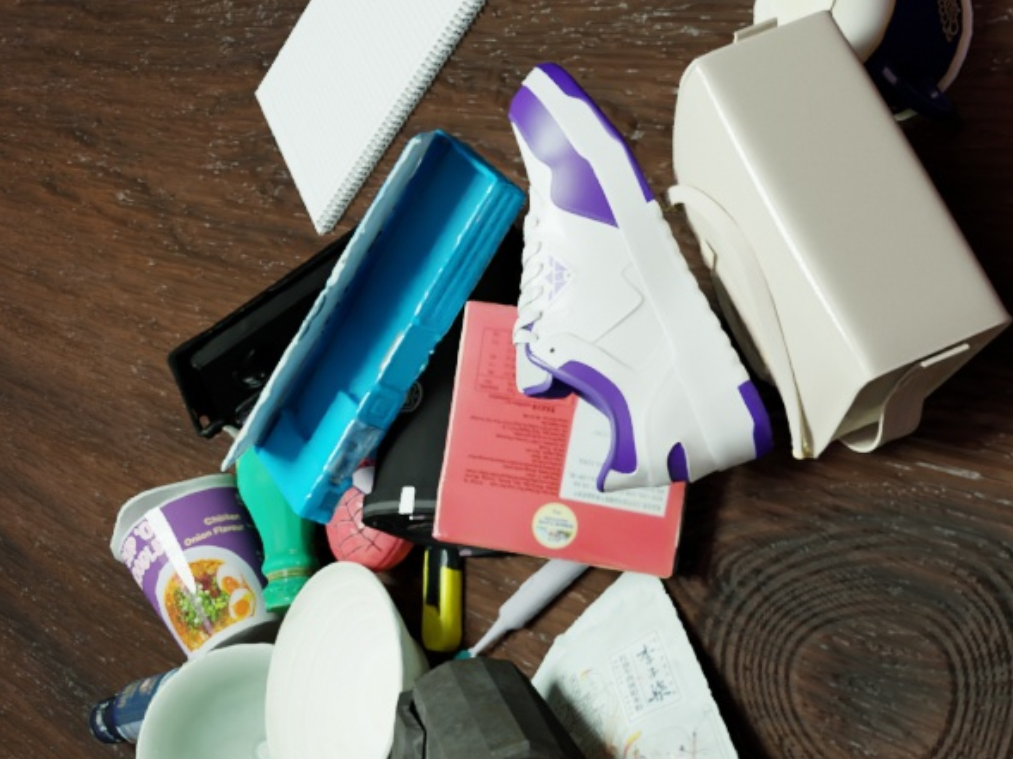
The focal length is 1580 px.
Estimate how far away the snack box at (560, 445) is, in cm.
92.4
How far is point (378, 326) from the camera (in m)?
0.933
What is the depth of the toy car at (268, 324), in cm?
113.5
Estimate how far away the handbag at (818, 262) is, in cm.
80.0
